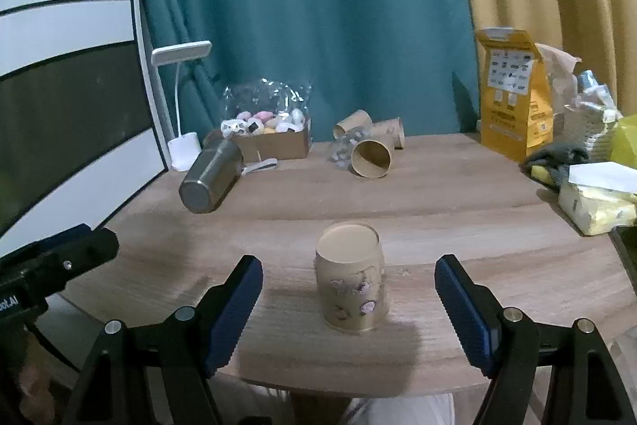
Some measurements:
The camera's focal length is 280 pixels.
1. How far into the scene is the grey metal tumbler at pixel (216,167), counting from the camera? A rough figure will do.
The camera is 18 inches from the grey metal tumbler at pixel (216,167).
2. Looking at the brown paper cup at pixel (348,255), how wide is it? A rough figure will do.
Around 2 inches, I'd say.
3. Camera-wise, the white desk lamp at pixel (184,147) or the yellow pouch at pixel (515,105), which is closer?
The yellow pouch is the nearer one.
